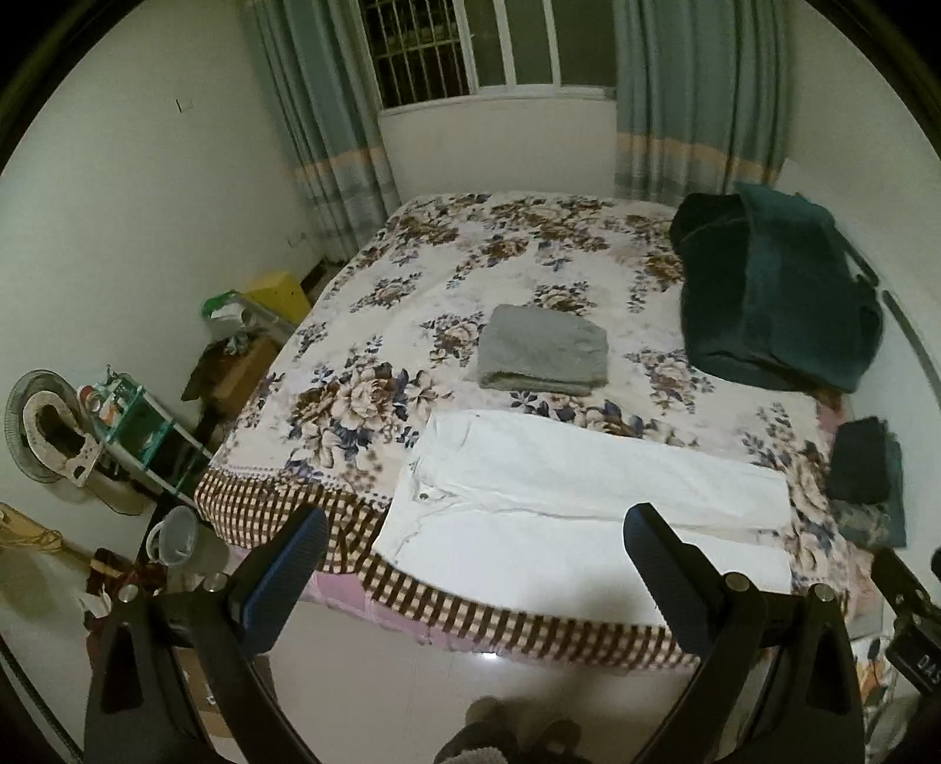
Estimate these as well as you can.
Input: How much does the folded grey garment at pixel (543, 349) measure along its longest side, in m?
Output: Roughly 0.299 metres.
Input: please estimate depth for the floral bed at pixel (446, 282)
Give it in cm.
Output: 111.3 centimetres from the camera.
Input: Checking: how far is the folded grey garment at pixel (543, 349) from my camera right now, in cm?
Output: Estimated at 78.9 centimetres.
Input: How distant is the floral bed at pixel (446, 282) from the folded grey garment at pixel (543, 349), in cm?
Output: It comes to 48.2 centimetres.
